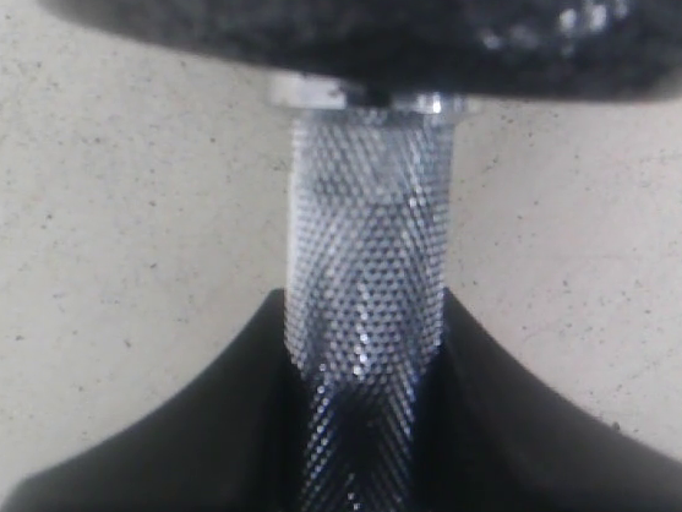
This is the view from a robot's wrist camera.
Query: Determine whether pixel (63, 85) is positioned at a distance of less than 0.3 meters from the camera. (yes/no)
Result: yes
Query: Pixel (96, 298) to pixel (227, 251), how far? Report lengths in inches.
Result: The distance from pixel (96, 298) to pixel (227, 251) is 1.1 inches.
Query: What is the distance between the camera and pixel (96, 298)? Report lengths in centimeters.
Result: Seen from the camera, pixel (96, 298) lies at a depth of 12.7 centimeters.
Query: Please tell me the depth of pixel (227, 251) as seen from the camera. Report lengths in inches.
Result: Pixel (227, 251) appears at a camera distance of 5.0 inches.
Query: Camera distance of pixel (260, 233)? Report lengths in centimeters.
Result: From where the picture was taken, pixel (260, 233) is about 12.6 centimeters away.
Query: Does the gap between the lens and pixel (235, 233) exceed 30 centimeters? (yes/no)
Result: no
